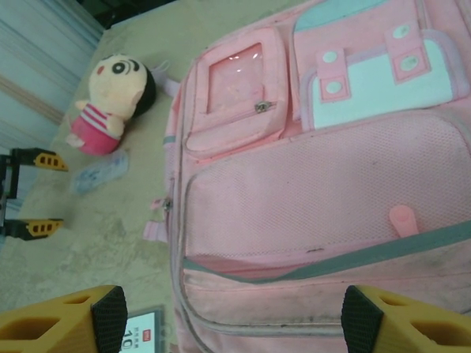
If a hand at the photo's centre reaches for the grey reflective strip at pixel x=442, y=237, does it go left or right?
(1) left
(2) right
(2)

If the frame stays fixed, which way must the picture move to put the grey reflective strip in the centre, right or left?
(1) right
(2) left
(2)

